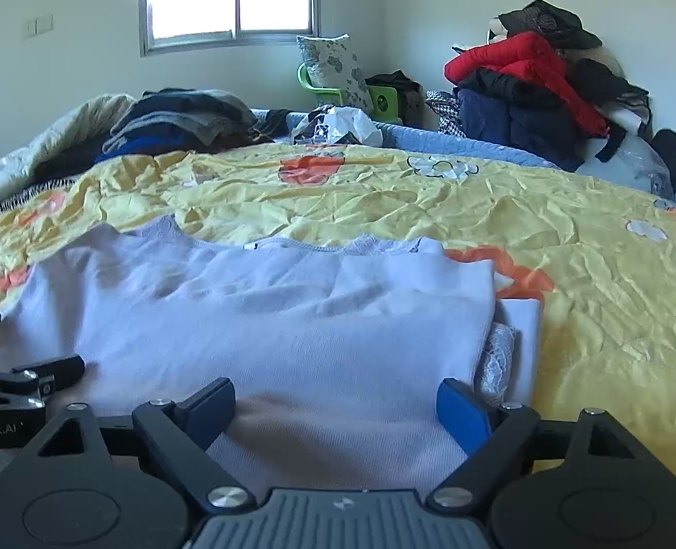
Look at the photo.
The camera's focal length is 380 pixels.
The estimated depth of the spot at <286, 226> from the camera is 0.35 meters.
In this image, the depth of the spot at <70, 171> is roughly 0.73 meters.
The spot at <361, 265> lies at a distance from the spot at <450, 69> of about 1.68 meters.
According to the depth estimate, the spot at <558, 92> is 1.13 meters from the camera.
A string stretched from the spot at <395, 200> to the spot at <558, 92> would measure 1.22 meters.
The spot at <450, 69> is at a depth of 1.55 meters.
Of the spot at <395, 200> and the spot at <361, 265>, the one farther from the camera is the spot at <395, 200>.
